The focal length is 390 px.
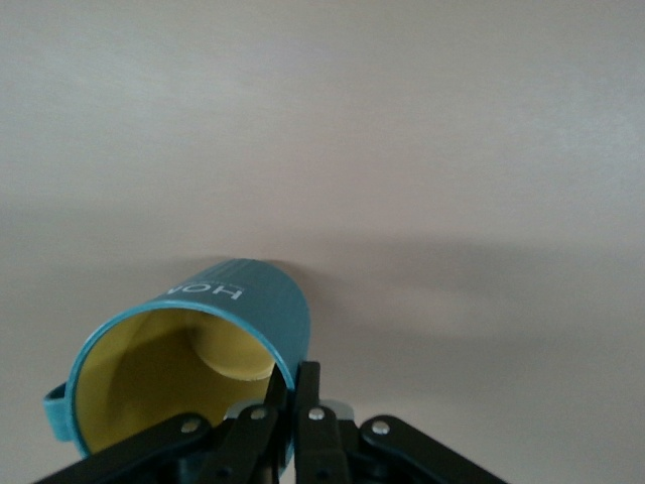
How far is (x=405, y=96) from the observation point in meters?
0.231

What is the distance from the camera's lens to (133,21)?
0.222 metres

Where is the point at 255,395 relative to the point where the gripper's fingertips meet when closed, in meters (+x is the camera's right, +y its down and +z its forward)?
(-0.029, 0.026, 0.057)

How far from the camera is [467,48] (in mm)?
226

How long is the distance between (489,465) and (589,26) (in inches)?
11.49

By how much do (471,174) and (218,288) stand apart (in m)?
0.167

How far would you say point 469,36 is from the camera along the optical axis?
22.5cm

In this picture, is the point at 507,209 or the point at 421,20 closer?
the point at 421,20

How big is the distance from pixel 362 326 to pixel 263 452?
0.160 metres

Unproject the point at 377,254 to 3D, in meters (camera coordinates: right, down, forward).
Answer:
(0.033, 0.007, 0.248)

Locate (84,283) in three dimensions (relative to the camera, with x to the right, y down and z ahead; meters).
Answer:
(-0.155, 0.026, 0.249)

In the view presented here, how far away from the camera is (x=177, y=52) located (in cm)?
22.5

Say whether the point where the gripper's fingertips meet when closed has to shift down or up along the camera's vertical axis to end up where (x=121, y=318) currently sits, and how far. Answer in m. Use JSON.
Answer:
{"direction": "up", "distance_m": 0.033}

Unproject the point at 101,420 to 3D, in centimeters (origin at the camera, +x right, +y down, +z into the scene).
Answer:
(-8.7, 6.9, 15.1)

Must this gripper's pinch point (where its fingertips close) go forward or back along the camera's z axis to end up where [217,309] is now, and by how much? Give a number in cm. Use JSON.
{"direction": "back", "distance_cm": 2.5}

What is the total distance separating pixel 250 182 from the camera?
239mm

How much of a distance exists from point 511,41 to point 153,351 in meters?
0.263

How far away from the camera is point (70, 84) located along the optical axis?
0.227m

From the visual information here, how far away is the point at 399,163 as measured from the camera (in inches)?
9.36

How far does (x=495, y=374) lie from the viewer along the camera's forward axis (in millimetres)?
264

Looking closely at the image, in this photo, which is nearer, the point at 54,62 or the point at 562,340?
the point at 54,62

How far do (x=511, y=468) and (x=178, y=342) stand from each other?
248 millimetres

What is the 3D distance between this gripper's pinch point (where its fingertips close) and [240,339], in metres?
0.079

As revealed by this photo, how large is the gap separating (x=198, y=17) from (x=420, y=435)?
9.35 inches
